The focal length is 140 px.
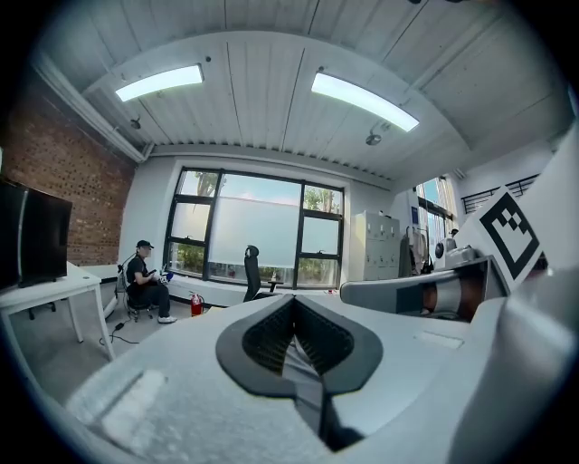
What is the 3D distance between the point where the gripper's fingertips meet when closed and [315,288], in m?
2.626

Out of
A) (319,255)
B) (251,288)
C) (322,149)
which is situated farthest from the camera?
(319,255)

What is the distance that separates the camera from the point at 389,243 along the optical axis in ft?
6.699

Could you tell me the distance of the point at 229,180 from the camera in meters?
2.470

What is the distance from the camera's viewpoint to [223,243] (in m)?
2.321

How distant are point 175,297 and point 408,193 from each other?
5566 mm

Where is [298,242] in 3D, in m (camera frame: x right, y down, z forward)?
(0.129, 0.252, 2.517)

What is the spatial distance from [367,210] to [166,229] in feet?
12.923

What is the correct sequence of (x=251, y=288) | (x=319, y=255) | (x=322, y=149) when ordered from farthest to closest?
(x=319, y=255)
(x=322, y=149)
(x=251, y=288)

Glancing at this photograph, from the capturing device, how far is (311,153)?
7.400 feet

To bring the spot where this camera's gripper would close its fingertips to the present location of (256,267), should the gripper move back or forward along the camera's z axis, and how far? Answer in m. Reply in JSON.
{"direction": "forward", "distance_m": 1.655}

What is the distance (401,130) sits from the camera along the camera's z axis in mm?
1343

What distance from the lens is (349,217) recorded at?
2476 mm

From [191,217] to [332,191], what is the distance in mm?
2882

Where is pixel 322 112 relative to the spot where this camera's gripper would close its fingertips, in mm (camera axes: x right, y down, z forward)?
(389, -1525, 1291)

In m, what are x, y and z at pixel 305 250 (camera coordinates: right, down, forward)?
(0.268, 0.410, 2.542)

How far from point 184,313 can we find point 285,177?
2.917 meters

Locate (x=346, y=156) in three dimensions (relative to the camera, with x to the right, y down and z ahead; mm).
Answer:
(988, -1308, 2196)

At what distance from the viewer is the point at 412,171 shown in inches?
82.35

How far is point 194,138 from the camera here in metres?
1.844

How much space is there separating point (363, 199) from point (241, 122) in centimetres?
255.0

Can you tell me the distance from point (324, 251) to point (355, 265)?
689mm

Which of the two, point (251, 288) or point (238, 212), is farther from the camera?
point (238, 212)

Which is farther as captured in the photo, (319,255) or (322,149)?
(319,255)

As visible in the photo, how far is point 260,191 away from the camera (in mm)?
2554

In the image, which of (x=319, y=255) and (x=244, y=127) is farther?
(x=319, y=255)

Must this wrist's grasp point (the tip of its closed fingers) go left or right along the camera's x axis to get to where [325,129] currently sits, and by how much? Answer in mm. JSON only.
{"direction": "right", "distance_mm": 479}
